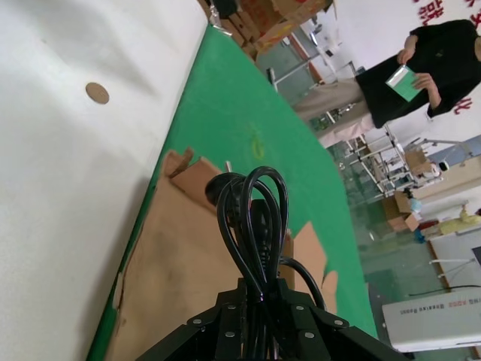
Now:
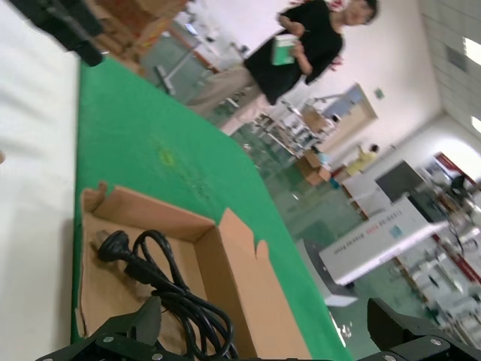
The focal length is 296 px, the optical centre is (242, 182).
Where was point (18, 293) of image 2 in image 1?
[74, 234]
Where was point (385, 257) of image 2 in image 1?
[463, 342]
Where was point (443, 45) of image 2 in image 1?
out of view
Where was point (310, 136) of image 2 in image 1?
[406, 177]
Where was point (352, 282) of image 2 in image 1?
[412, 353]
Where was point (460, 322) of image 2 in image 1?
out of view
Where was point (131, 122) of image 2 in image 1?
[234, 103]
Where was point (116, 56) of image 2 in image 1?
[238, 45]
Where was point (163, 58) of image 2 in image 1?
[277, 63]
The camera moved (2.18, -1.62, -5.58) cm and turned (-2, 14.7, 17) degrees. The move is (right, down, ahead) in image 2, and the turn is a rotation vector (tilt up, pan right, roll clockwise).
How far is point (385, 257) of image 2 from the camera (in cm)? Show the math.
Same point in image 1: (463, 342)
Lens distortion: small
With the camera's turn undone = (463, 342) rotated by (2, -14.7, -17) degrees = (389, 257)
Shift in x = 389 - 385 = 4 px, too small to triangulate
Depth by eye ≈ 222.4 cm
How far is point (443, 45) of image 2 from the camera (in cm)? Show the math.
Same point in image 1: out of view, so can't triangulate
Depth by eye ≈ 502.1 cm
